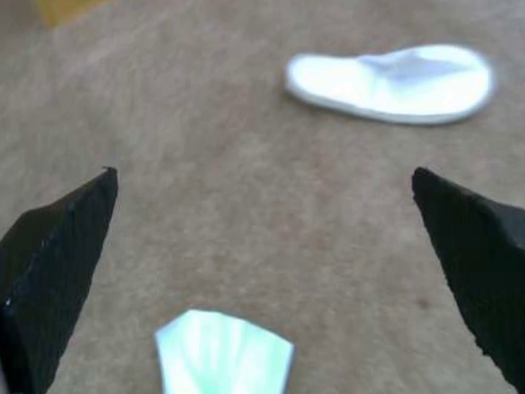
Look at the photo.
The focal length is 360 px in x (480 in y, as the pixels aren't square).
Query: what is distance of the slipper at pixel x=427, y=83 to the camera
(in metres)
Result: 0.462 metres
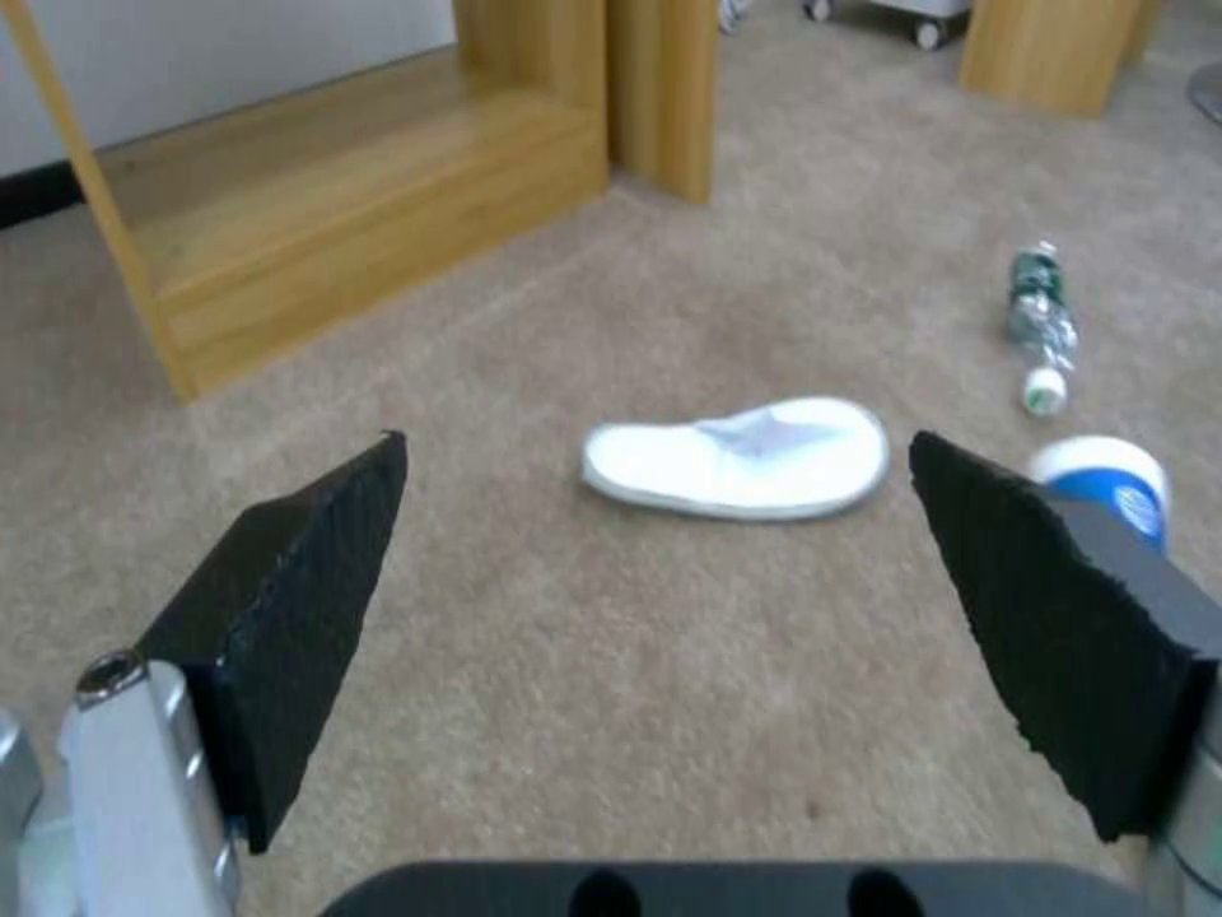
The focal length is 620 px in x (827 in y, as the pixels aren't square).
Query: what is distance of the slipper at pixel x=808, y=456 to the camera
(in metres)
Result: 0.524 metres
